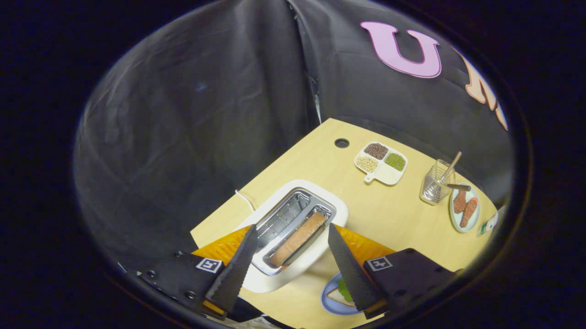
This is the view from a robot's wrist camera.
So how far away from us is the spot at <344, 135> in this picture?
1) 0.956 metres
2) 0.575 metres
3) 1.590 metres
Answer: 2)
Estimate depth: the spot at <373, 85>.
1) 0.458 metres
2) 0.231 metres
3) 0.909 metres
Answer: 1)
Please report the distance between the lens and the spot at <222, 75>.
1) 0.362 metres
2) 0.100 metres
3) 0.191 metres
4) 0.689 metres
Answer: 1)
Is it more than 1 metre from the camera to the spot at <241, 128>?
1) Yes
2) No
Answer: 2)
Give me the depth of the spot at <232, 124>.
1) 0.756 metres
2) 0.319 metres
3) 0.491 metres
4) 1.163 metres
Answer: 3)
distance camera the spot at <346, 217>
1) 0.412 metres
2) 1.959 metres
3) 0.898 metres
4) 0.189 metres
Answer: 4)
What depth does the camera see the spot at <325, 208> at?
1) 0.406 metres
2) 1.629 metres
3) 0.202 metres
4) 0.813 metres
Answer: 3)
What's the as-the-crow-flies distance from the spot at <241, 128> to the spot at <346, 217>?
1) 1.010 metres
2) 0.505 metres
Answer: 2)
